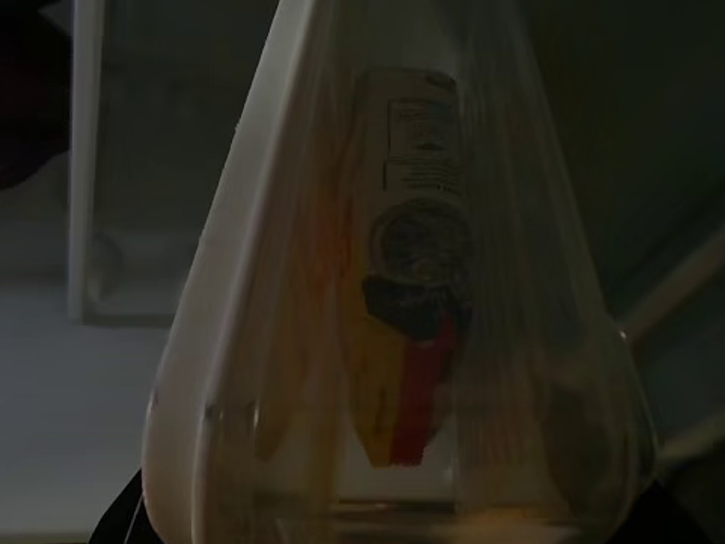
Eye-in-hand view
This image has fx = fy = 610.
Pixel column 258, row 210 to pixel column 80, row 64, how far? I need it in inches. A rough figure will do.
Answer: about 9 in
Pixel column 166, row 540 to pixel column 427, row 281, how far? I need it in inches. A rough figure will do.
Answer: about 3 in
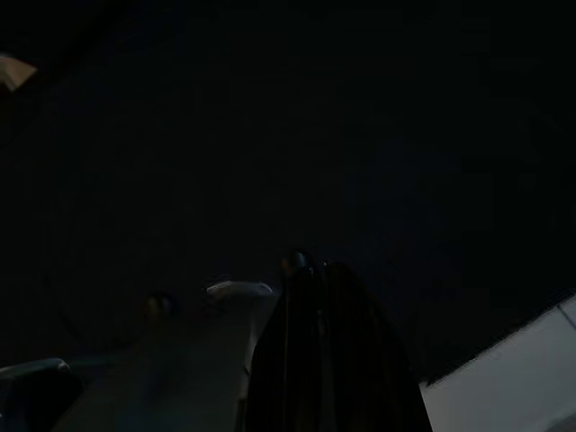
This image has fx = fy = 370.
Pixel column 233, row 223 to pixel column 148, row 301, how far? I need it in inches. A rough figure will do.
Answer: about 9 in
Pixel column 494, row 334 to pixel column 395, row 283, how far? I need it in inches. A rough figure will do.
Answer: about 7 in
